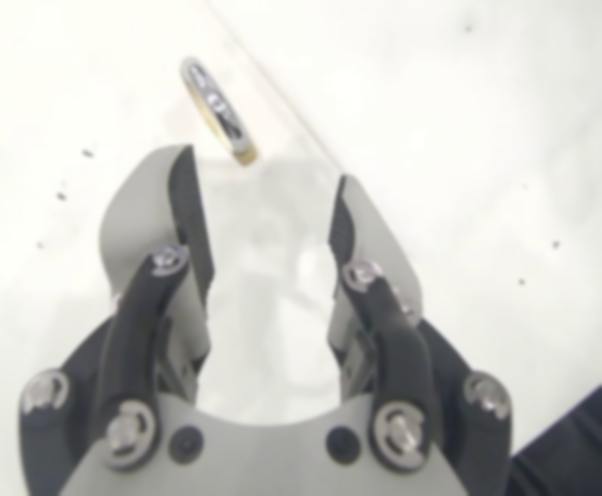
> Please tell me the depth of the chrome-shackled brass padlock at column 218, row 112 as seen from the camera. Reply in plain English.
The depth is 0.145 metres.
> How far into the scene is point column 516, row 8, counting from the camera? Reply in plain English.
0.174 metres, roughly.
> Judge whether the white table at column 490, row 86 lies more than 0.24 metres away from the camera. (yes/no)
no
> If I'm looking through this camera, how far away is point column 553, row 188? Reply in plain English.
0.198 metres or so.
